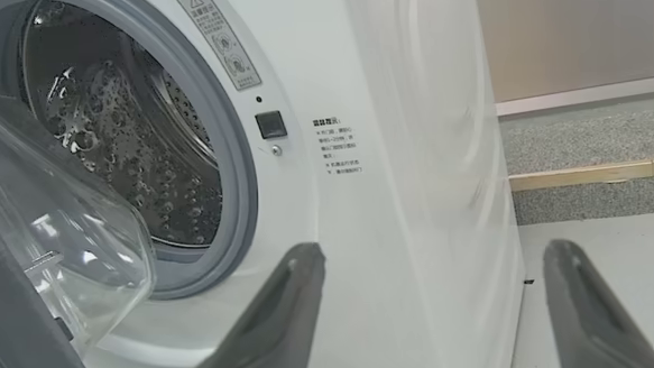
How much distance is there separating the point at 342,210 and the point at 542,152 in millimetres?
800

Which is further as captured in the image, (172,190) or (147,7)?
(172,190)

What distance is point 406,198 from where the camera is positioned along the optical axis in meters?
0.447

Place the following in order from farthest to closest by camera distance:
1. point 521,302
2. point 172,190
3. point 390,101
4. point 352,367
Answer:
point 521,302, point 172,190, point 352,367, point 390,101

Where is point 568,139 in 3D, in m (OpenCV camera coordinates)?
(0.520, -0.097, 1.130)

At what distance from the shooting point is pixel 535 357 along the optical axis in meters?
0.770

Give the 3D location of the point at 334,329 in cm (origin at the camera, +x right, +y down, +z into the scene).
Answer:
(0.8, 13.6, 52.7)

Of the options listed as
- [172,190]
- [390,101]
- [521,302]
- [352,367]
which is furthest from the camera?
[521,302]

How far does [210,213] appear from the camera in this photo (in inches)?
24.23

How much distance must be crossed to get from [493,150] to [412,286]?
1.156ft

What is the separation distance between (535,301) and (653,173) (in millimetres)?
358

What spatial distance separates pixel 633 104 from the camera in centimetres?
117.1

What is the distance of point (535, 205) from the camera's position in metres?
1.065

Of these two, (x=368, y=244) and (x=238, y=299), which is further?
(x=238, y=299)

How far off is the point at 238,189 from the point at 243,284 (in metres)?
0.115

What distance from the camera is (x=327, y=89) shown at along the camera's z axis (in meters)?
0.415

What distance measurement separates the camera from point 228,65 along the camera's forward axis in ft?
1.505

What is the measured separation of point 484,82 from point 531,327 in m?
0.392

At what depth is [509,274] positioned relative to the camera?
79.3 centimetres

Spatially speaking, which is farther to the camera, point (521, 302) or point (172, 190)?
point (521, 302)

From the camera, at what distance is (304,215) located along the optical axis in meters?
0.500

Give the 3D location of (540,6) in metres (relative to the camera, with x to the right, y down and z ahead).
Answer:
(0.484, -0.412, 1.197)

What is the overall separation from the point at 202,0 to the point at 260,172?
0.147 m
